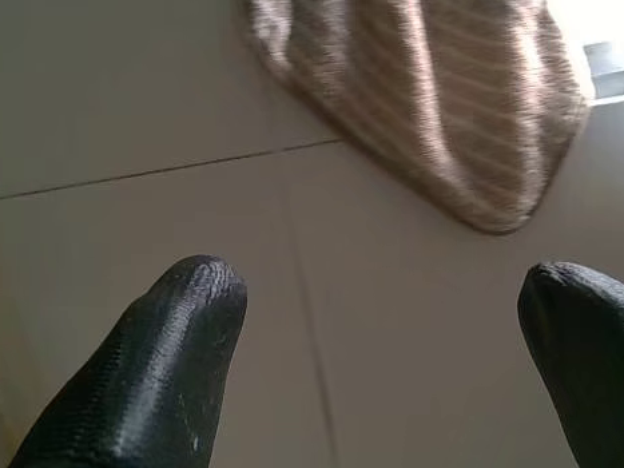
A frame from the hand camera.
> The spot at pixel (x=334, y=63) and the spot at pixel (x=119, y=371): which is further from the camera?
spot at pixel (x=334, y=63)
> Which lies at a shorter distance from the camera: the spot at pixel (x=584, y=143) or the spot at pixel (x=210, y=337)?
spot at pixel (x=210, y=337)
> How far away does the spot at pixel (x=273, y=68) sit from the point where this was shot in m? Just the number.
0.293
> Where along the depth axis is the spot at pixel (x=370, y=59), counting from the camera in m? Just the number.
0.290
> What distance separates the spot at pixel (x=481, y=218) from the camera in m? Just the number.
0.282
